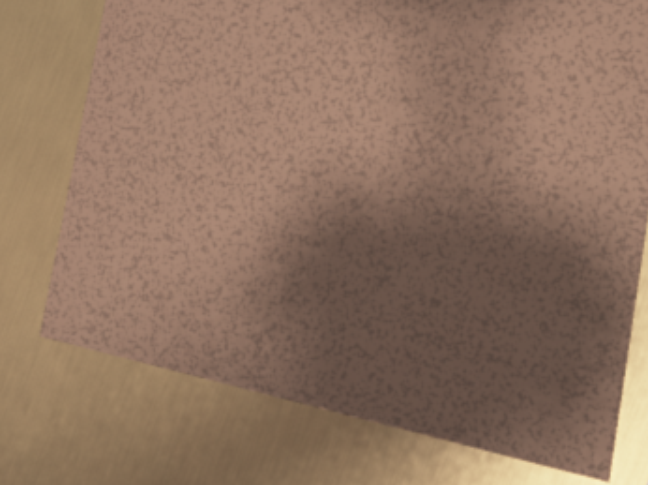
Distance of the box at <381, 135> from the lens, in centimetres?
20.9cm
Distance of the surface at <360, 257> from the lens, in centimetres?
21.3cm
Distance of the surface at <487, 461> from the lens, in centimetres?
22.4cm
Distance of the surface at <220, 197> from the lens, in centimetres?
22.8cm
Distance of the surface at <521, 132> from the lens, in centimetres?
19.6cm
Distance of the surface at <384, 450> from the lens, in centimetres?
23.5cm
